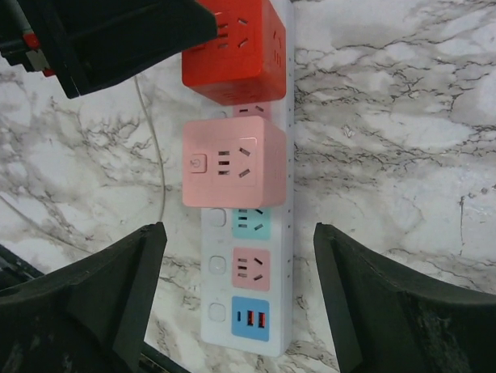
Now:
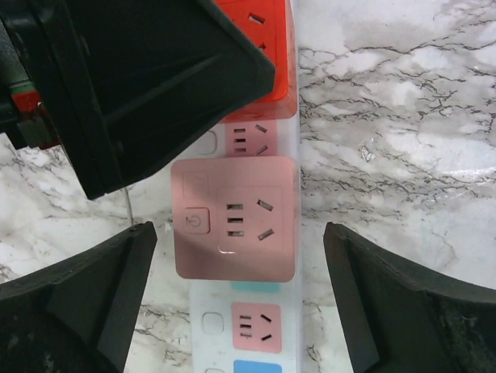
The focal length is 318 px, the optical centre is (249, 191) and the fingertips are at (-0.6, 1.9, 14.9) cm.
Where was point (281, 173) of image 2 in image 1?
[256, 127]
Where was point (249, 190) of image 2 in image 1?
[234, 141]
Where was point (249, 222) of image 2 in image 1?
[233, 164]
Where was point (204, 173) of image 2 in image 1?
[205, 129]
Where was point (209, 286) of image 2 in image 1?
[216, 233]
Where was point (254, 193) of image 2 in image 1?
[237, 143]
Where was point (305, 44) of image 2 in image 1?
[301, 45]
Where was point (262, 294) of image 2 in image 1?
[256, 241]
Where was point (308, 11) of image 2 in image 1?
[304, 20]
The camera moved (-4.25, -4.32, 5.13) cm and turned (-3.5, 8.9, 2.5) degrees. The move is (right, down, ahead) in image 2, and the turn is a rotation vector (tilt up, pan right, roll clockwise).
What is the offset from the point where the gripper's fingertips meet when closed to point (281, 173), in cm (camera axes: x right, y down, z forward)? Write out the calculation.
Match in image 1: (256, 127)
Lens distortion: small
Corrected for the turn = (256, 127) rotated by (3.5, -8.9, -2.5) degrees = (203, 107)
Parallax in x = 203 − 281 = -78 px
Pixels from centre = 203 − 249 = -46 px
Depth = (focal length × move right − pixels from centre × move ahead) ÷ parallax = (318 × (-4.25) − (-46) × 5.13) ÷ (-78) = (-1351.5 − (-235.98)) ÷ (-78) = -1115.52 ÷ (-78) = 14.3 cm
Right of the camera = (x − centre x) × depth ÷ focal length = (281 − 249) × 14.3 ÷ 318 = 1.4 cm
Down from the camera = (y − centre y) × depth ÷ focal length = (173 − 191) × 14.3 ÷ 318 = -0.8 cm
From the fingertips = (right, down, depth) − fingertips = (1.4, -0.8, 14.3) − (-0.6, 1.9, 14.9) = (2.0, -2.7, -0.6) cm
Between the fingers? no
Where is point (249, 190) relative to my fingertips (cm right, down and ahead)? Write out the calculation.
Match in image 1: (234, 141)
Lens distortion: small
Corrected for the turn = (234, 141) rotated by (3.5, -8.9, -2.5) degrees = (181, 121)
Parallax in y = 121 − 190 = -69 px
Pixels from centre = 121 − 191 = -70 px
Depth = (focal length × move down − pixels from centre × move ahead) ÷ parallax = (318 × (-4.32) − (-70) × 5.13) ÷ (-69) = (-1373.76 − (-359.1)) ÷ (-69) = -1014.66 ÷ (-69) = 14.7 cm
Right of the camera = (x − centre x) × depth ÷ focal length = (249 − 249) × 14.7 ÷ 318 = 0.0 cm
Down from the camera = (y − centre y) × depth ÷ focal length = (190 − 191) × 14.7 ÷ 318 = 0.0 cm
From the fingertips = (right, down, depth) − fingertips = (0.0, 0.0, 14.7) − (-0.6, 1.9, 14.9) = (0.6, -1.9, -0.2) cm
Between the fingers? maybe
